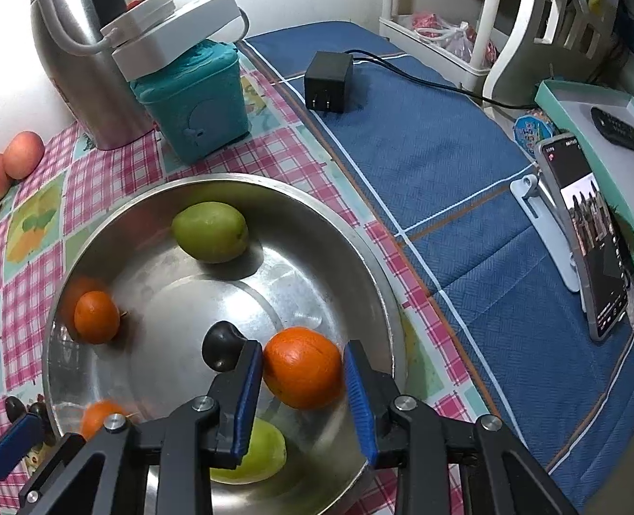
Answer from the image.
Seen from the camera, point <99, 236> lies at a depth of 16.8 centimetres.
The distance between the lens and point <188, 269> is 19.0 centimetres.
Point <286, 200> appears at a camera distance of 17.5 centimetres.
